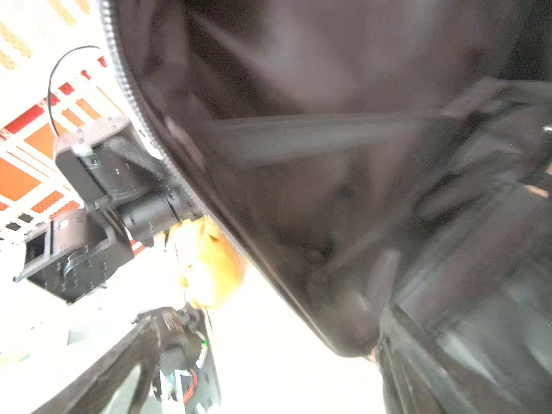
distance the surface at (126,233) to the surface at (86,294) - 7.0 cm
closer: the surface at (63,227) or the surface at (242,299) - the surface at (63,227)
the surface at (126,233) distance to camera - 25.3 cm
the surface at (21,223) depth from viewpoint - 49.1 cm
farther-by the surface at (85,86) vs the surface at (86,294) - 17.7 cm
camera depth of the surface at (126,237) - 25.2 cm
